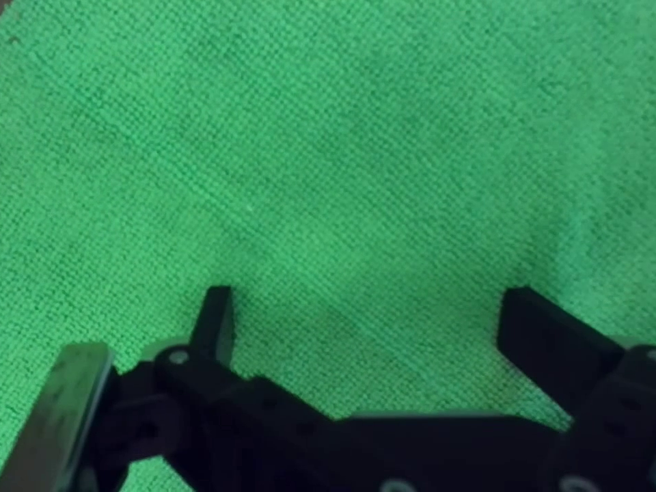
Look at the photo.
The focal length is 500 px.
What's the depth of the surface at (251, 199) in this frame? 15.0 centimetres.
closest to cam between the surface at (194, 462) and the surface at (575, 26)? The surface at (194, 462).
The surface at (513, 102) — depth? 15.0 centimetres.
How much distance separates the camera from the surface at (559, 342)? 13.9 centimetres.
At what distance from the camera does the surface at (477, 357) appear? 16.5 centimetres.
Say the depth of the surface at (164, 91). 14.3 centimetres.
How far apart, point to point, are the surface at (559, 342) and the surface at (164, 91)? 13.0 centimetres.
